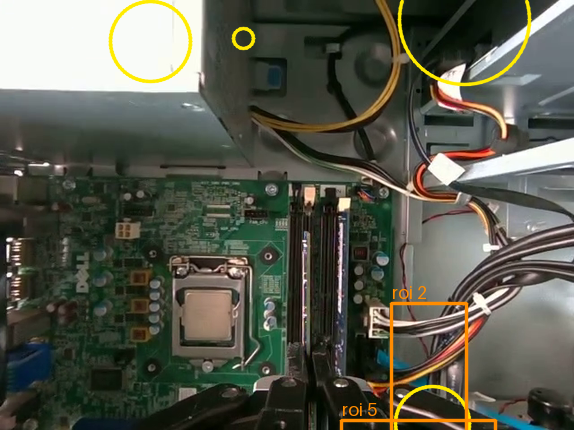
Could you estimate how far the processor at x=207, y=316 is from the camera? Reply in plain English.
The processor at x=207, y=316 lies at roughly 22.5 cm from the camera.
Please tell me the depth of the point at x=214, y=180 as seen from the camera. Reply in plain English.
Looking through the camera, the point at x=214, y=180 is about 23.1 cm away.
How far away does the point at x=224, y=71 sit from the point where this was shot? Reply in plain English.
The camera depth at the point at x=224, y=71 is 12.2 cm.
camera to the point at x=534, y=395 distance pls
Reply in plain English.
Measured from the camera, the point at x=534, y=395 is 22.3 cm away.
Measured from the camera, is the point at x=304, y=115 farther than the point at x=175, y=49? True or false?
true
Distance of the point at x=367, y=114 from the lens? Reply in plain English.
The depth of the point at x=367, y=114 is 19.7 cm.
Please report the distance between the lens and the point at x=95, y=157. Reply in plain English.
From the lens, the point at x=95, y=157 is about 20.7 cm away.
